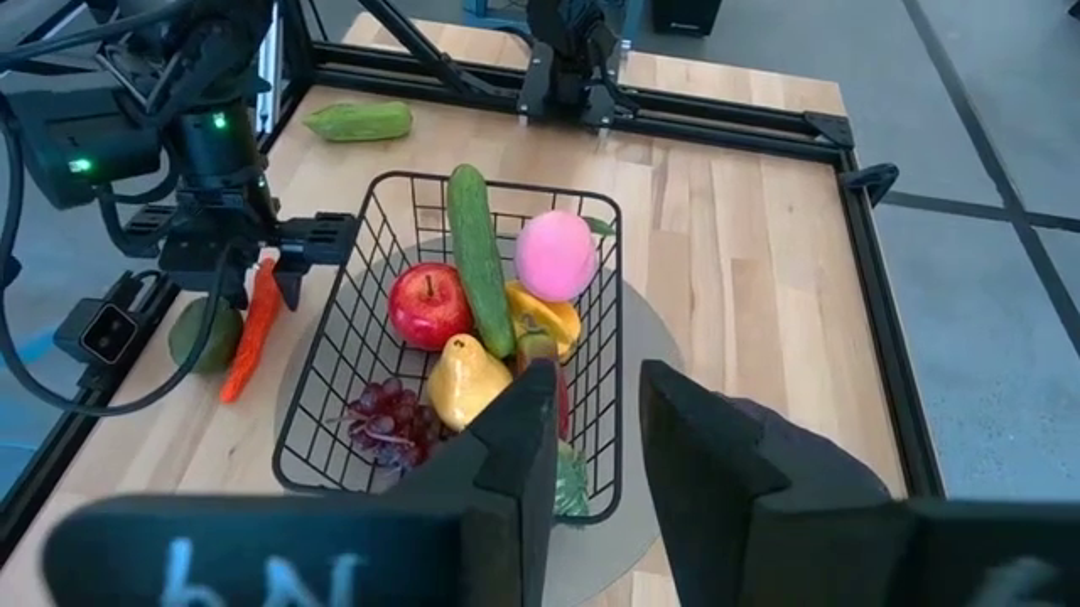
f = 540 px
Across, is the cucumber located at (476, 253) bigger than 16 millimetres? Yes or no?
yes

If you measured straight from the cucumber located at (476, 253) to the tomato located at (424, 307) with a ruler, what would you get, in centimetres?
6.8 centimetres

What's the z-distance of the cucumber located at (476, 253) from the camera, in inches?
18.2 inches

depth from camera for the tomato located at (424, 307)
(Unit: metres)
0.478 metres

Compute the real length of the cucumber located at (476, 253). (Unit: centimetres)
16.7 centimetres

